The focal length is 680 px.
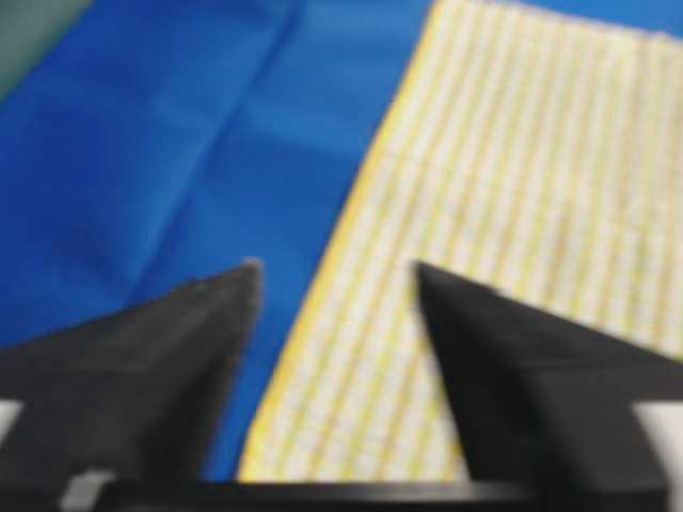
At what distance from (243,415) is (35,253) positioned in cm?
13.3

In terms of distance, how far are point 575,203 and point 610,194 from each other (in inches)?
0.85

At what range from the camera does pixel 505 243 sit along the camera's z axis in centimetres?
34.2

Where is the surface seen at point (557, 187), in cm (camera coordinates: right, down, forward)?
(12.2, -3.5, 36.3)

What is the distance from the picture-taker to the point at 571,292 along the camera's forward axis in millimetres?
328

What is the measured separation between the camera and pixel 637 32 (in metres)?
0.442

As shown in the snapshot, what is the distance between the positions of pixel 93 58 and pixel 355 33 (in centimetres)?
16.2

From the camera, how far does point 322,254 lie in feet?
1.106

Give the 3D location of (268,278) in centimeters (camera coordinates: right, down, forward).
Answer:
(-2.9, 1.3, 32.8)

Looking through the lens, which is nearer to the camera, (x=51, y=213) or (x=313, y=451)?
(x=313, y=451)

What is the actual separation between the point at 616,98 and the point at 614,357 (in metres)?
0.359

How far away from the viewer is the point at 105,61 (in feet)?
1.328

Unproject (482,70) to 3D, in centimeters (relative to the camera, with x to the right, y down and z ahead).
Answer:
(9.4, -11.0, 41.4)

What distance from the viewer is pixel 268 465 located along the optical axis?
28.0cm

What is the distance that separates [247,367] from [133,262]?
0.079 metres

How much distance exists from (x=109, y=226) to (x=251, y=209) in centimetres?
7.1

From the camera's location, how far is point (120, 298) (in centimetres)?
32.0

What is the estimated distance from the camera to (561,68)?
41.7cm

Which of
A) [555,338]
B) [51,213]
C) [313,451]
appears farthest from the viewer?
[51,213]

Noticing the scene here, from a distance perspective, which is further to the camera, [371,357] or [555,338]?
[371,357]

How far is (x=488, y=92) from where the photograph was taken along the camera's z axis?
1.325ft

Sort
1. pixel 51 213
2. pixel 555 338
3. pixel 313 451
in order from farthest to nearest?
pixel 51 213, pixel 313 451, pixel 555 338

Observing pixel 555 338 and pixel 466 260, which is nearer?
pixel 555 338
